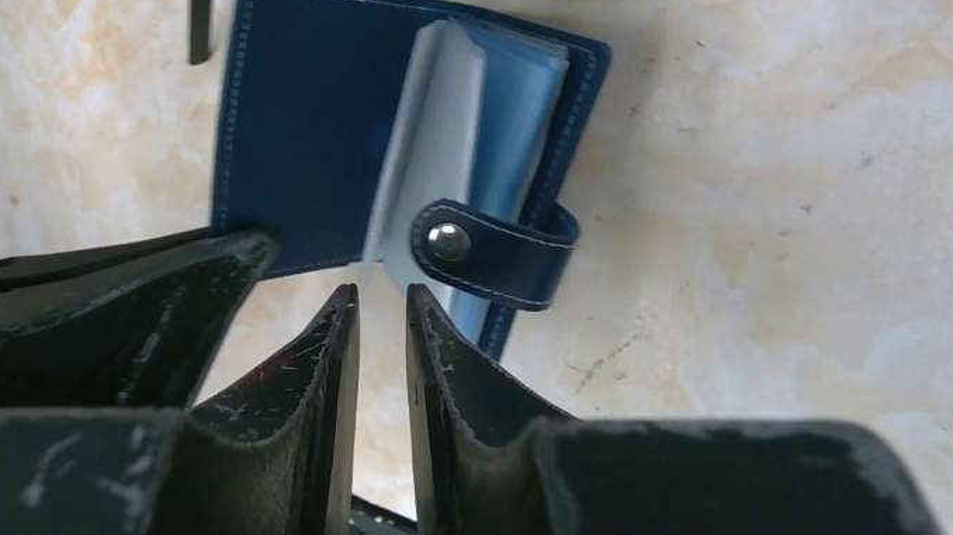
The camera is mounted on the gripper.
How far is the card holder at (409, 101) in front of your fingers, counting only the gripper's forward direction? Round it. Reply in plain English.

Roughly 3 in ahead of the tips.

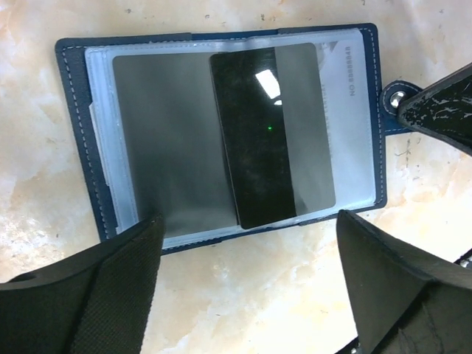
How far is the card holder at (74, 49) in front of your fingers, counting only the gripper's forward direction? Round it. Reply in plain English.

Roughly 2 in ahead of the tips.

